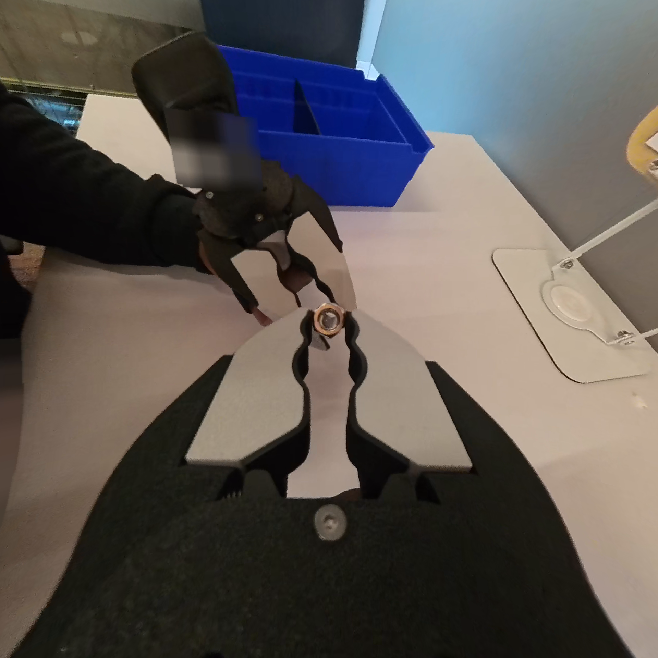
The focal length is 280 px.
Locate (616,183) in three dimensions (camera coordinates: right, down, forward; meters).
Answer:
(0.444, -0.225, 0.427)

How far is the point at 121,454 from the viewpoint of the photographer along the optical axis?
0.703ft

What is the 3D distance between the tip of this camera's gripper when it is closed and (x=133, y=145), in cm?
45.3

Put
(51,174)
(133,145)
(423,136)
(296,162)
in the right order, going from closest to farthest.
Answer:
1. (51,174)
2. (296,162)
3. (423,136)
4. (133,145)

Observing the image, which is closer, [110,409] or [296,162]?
[110,409]

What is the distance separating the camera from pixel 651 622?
0.23 m

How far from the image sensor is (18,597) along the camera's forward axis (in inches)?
6.65

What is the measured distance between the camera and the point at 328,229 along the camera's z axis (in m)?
0.20

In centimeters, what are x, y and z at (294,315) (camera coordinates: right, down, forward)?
(-1.4, -0.6, 11.4)

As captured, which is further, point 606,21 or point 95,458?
point 606,21

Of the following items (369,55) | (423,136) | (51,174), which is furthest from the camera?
(369,55)

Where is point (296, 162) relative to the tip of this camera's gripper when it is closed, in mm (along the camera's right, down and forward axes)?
(-38, -192, 193)

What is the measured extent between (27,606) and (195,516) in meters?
0.24

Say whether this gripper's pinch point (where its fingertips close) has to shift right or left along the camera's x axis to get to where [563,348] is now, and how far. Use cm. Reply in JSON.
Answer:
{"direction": "right", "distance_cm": 30.8}

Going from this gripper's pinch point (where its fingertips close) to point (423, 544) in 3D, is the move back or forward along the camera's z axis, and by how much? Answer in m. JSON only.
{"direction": "back", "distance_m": 0.097}

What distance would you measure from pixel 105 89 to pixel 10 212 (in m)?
1.19

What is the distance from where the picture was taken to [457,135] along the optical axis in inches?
24.62

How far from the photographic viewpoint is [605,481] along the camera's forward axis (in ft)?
0.93

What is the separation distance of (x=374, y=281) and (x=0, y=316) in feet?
1.17

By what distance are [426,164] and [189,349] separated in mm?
540

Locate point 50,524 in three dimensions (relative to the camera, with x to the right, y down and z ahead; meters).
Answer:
(-0.189, 0.133, 0.188)

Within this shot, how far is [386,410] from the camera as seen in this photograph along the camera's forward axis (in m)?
0.07

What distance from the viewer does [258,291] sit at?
0.621 ft

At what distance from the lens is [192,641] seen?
3.7 cm

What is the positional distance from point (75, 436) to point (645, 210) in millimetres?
663

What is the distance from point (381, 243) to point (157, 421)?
37.7 cm

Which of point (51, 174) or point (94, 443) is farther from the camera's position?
point (51, 174)
